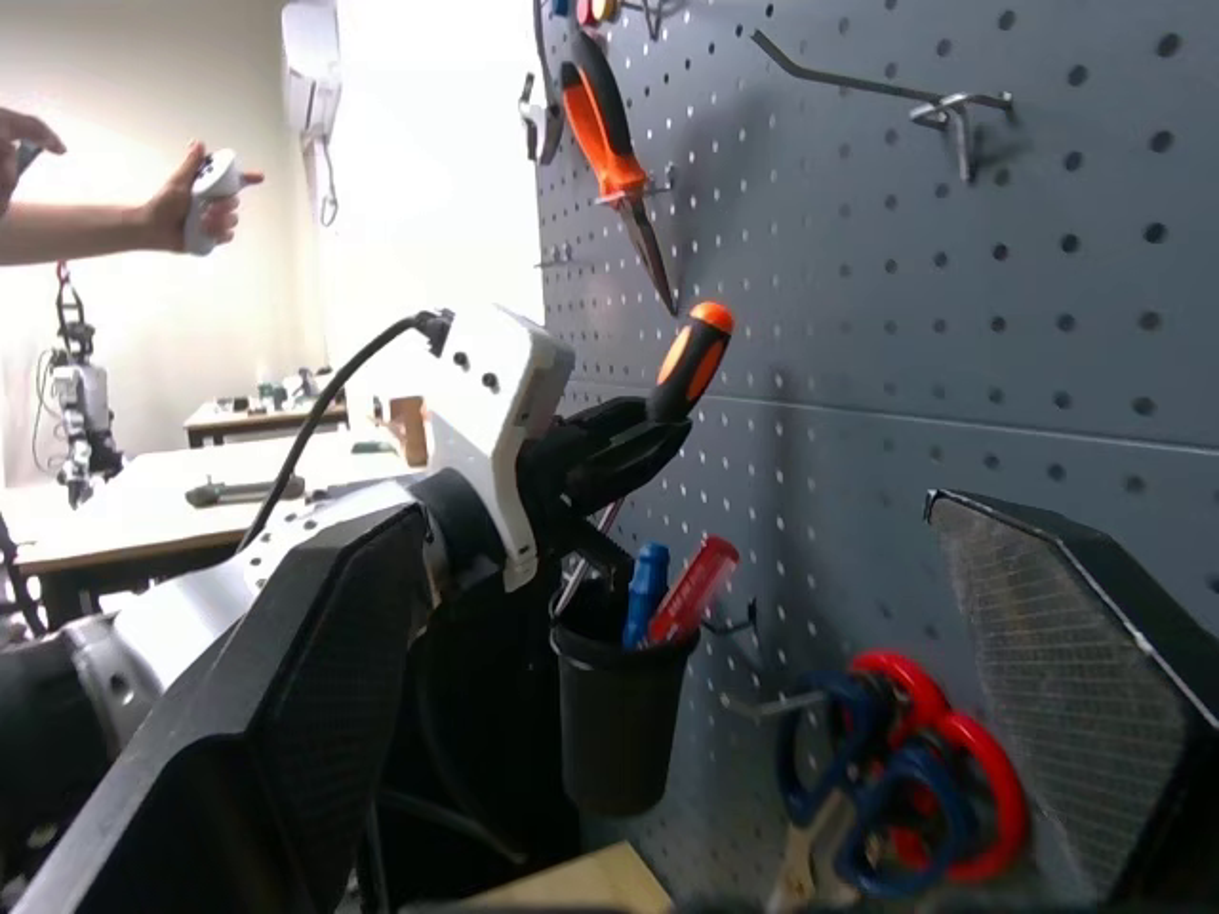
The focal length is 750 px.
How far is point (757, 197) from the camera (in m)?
0.34
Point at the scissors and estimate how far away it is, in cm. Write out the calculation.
Location: (585, 77)
Opposite edges: (573, 44), (653, 284)
Apparent size = sqrt((653 - 573)^2 + (284 - 44)^2) = 253 px
Real size ≈ 12.8 cm
Depth = focal length * real size / apparent size = 750 * 12.8 / 253 = 37.9 cm
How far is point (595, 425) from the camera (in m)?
0.32
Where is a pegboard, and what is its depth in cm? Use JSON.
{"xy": [1000, 334], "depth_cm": 24.2}
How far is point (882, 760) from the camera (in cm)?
29.0
